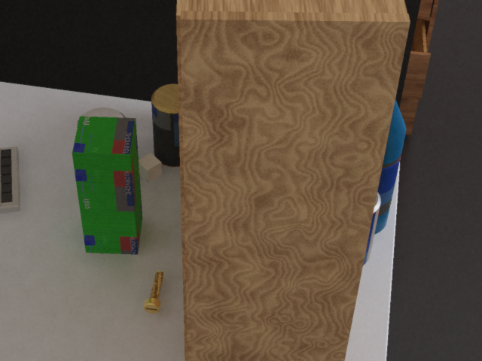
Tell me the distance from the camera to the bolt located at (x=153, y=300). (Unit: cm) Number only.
130

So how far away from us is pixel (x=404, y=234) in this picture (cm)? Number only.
245

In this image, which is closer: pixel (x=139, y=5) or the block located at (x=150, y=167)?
block located at (x=150, y=167)

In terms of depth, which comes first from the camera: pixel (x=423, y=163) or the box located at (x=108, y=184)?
box located at (x=108, y=184)

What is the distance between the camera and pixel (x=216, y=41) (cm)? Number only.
80

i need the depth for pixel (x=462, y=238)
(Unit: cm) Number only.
244

